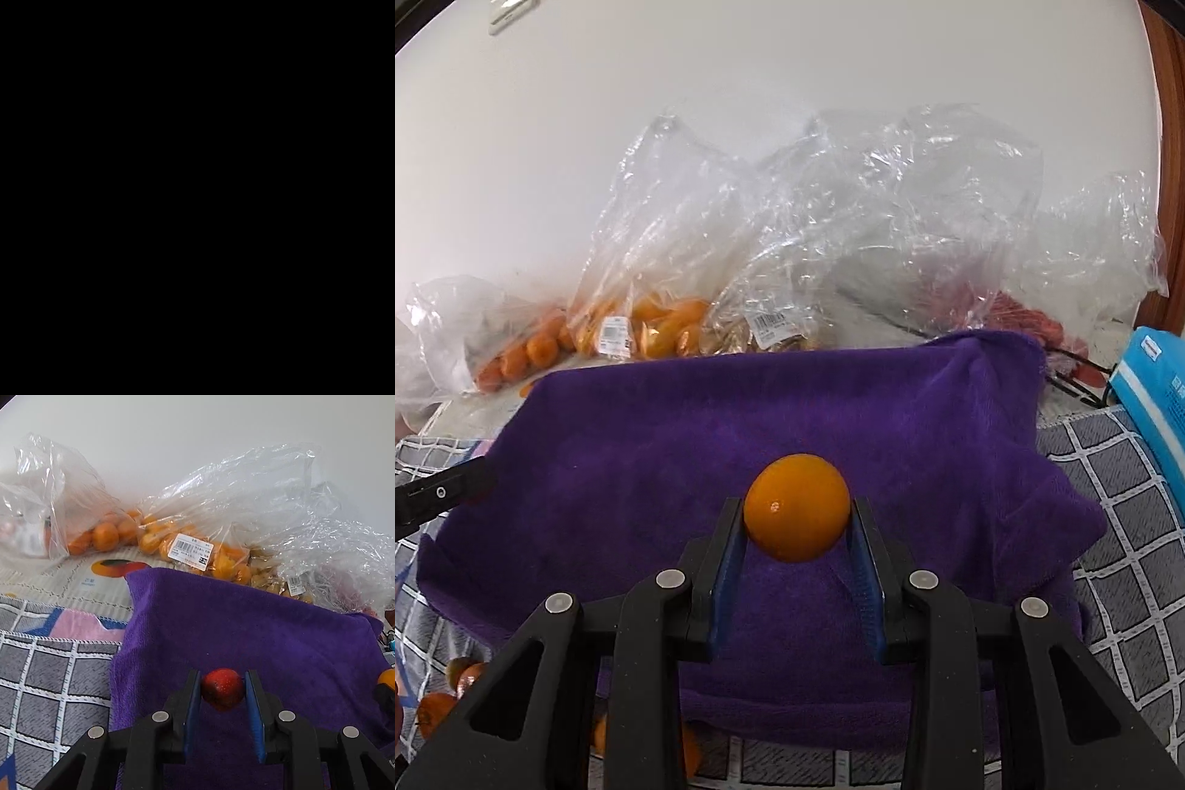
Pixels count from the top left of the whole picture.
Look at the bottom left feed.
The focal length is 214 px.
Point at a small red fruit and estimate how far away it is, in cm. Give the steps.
Position in the image: (222, 689)
Edges: (212, 670), (233, 707)
Size in the image = √((233 - 212)² + (707 - 670)²) = 43 px
Real size ≈ 2.4 cm
Distance from the camera = focal length · real size / size in the image = 214 · 2.4 / 43 = 11.9 cm
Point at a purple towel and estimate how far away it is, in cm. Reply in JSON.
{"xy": [254, 630], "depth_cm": 23.6}
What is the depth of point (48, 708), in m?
0.11
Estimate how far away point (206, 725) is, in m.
0.14
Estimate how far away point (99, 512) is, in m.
0.20
